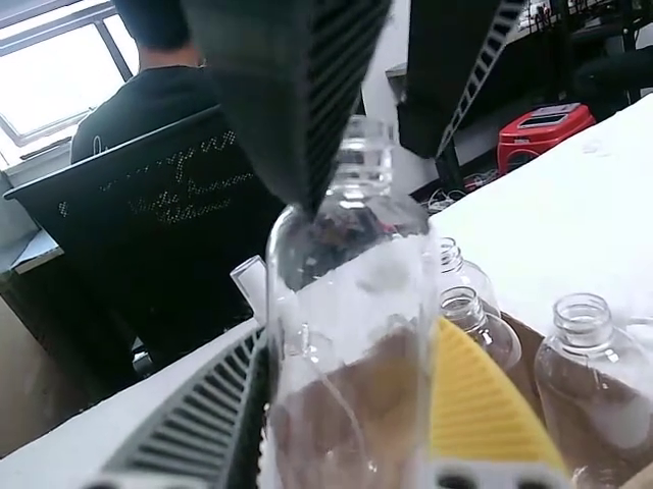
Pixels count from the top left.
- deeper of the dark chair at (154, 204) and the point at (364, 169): the dark chair at (154, 204)
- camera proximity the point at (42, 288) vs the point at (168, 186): the point at (168, 186)
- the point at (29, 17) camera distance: 1611 millimeters
